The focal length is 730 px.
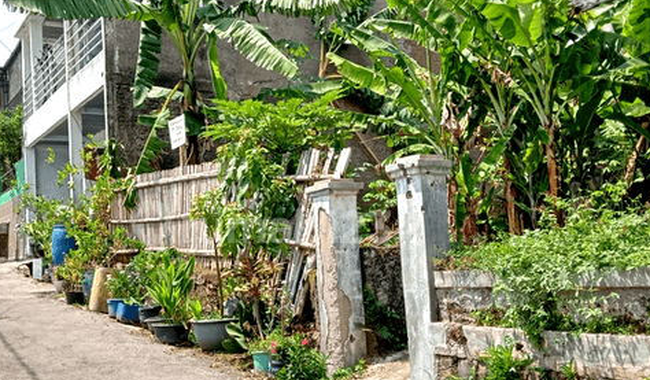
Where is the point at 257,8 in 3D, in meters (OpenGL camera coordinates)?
(-1.16, 3.06, -12.48)

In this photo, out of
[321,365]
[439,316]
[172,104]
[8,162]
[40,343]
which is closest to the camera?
[439,316]

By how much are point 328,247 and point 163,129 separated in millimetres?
8052

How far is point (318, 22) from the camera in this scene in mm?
14578

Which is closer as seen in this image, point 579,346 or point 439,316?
point 579,346

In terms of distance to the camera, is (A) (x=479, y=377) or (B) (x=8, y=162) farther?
(B) (x=8, y=162)

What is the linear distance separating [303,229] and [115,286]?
4178 mm

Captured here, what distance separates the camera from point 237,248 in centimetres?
837

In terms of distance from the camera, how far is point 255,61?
34.7 ft

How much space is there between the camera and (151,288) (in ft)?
31.5

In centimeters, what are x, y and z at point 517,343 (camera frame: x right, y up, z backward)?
(133, -107, -516)

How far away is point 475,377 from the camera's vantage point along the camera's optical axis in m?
5.46

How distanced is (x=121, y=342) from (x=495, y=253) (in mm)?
5471

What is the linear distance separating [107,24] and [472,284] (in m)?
10.8

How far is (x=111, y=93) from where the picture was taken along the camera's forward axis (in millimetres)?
14133

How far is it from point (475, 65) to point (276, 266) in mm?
2934

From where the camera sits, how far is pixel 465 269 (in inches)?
222

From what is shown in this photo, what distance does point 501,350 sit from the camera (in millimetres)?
5205

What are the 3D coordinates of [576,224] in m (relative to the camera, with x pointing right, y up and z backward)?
(1.78, -0.25, -5.37)

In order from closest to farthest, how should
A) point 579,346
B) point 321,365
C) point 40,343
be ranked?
point 579,346, point 321,365, point 40,343

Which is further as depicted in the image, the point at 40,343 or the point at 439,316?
the point at 40,343

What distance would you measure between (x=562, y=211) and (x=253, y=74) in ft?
33.7

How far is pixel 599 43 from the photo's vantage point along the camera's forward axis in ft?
23.0
